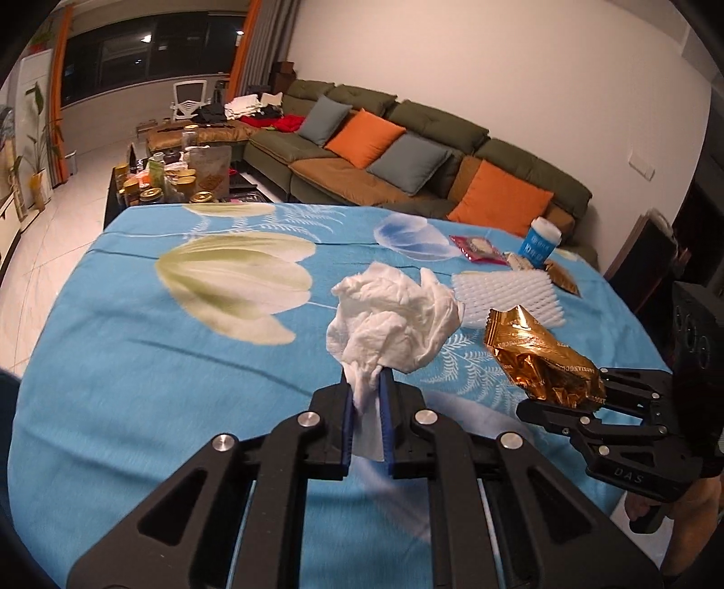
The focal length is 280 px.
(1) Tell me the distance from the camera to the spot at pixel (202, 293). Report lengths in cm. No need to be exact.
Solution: 20 cm
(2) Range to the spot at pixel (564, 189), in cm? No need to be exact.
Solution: 113 cm
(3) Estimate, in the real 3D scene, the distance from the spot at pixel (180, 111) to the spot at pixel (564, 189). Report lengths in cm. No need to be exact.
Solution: 402 cm
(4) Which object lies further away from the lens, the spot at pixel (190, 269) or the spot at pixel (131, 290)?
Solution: the spot at pixel (190, 269)
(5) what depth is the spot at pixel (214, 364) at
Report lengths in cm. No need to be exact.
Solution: 16 cm
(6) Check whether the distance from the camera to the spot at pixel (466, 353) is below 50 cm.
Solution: yes
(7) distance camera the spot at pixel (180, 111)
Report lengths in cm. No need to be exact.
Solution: 236 cm
